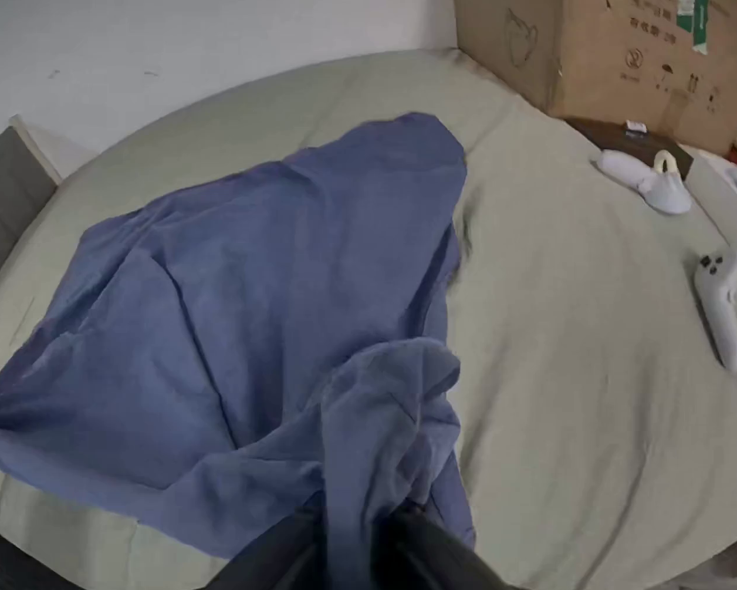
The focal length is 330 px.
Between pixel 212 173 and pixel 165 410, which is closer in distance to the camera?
pixel 165 410

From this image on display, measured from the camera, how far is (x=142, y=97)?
0.829 meters

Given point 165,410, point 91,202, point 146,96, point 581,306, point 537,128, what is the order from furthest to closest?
point 146,96 > point 91,202 > point 537,128 > point 581,306 > point 165,410

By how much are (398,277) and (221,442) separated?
167 mm

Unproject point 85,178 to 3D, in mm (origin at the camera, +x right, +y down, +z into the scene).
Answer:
(-845, -406, 747)

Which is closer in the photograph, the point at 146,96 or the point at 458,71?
the point at 458,71

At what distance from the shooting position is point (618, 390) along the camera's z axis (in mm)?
189

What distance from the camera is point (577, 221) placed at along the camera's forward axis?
11.68 inches

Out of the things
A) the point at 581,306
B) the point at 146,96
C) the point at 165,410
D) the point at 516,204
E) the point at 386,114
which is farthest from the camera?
the point at 146,96

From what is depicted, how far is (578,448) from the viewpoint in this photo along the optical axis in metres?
0.171

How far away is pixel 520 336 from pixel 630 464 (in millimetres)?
122

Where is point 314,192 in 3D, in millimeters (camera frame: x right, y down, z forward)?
(-53, -106, 329)

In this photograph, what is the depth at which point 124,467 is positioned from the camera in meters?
0.179

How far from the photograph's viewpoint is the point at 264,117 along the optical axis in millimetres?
582

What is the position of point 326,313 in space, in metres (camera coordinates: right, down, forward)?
(-0.029, 0.013, 0.230)

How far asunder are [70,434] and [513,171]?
530 mm

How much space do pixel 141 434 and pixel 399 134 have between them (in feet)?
1.363

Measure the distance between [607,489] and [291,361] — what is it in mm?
225

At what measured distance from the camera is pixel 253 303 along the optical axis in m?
0.257

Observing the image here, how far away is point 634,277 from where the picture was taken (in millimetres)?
247

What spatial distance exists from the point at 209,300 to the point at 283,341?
0.092 m

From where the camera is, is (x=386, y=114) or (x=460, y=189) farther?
(x=386, y=114)

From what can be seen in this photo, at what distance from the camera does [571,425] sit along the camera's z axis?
0.181 meters
